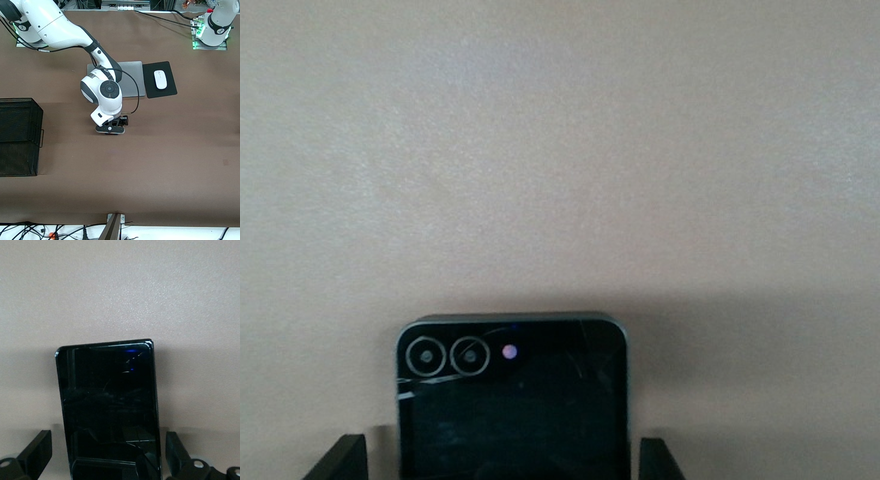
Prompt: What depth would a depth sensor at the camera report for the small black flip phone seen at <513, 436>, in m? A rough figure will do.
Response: 0.14

